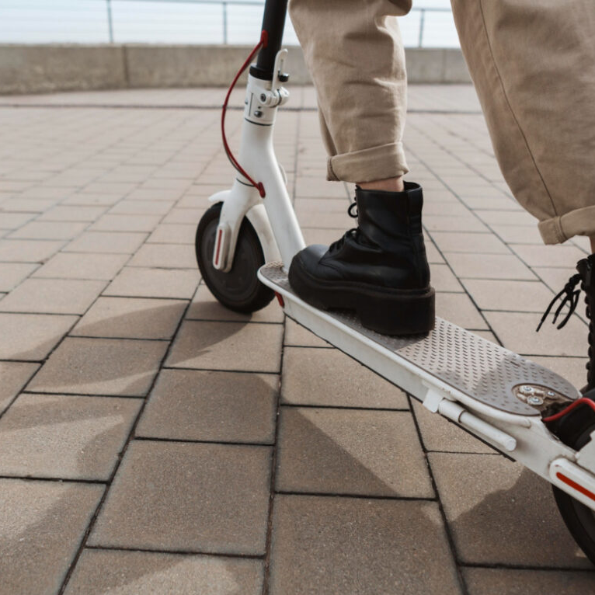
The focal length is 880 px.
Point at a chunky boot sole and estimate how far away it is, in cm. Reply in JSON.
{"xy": [369, 302], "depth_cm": 122.9}
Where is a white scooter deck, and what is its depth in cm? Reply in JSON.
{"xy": [434, 357], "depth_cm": 118.1}
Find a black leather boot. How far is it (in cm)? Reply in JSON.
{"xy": [373, 266], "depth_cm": 121.5}
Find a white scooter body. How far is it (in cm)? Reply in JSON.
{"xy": [432, 357], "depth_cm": 118.0}
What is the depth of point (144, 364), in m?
1.487
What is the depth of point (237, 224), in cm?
157.2
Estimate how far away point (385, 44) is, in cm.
113.9
